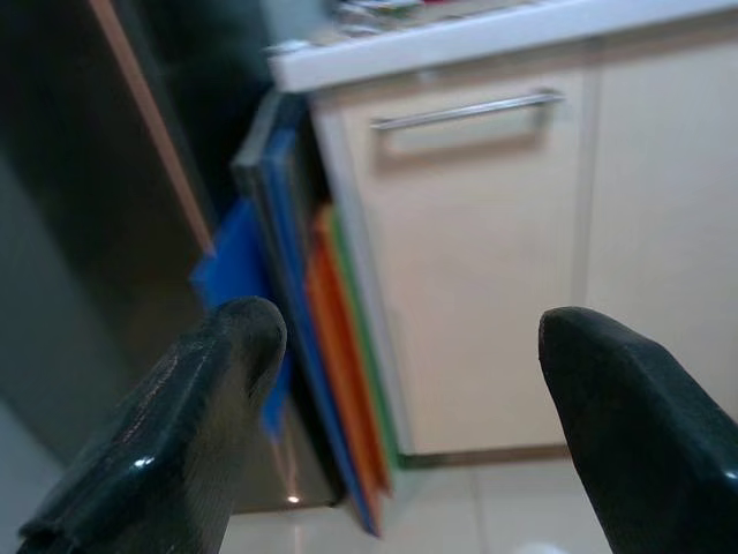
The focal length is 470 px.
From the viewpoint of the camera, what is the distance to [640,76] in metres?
0.505

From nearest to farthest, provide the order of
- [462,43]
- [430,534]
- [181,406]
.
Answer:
[181,406]
[462,43]
[430,534]

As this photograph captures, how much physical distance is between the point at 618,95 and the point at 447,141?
193mm

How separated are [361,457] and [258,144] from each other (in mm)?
529

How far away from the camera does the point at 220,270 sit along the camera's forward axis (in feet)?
1.661

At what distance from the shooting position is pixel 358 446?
0.775 metres

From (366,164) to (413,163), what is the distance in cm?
5.6

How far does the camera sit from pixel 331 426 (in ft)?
2.403

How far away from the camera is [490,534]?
81.9 centimetres

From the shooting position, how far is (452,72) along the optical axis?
503 mm

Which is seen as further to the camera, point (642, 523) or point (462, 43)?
point (462, 43)

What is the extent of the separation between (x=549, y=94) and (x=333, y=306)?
38.1 centimetres

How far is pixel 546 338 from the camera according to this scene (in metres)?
0.101

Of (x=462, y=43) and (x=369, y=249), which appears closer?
(x=462, y=43)

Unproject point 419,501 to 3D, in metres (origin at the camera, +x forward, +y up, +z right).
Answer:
(0.888, -0.424, 0.091)

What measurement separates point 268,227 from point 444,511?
63.6 cm

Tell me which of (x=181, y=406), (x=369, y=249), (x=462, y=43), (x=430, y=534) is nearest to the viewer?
(x=181, y=406)

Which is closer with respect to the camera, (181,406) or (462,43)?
(181,406)

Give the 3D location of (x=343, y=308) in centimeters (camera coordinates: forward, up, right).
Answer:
(67.4, -4.4, -4.0)

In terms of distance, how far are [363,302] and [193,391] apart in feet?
2.013

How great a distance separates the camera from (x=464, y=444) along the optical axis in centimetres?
86.0

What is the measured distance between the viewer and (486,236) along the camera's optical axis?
61.6 centimetres

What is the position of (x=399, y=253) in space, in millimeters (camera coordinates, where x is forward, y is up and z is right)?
(630, 33, 38)
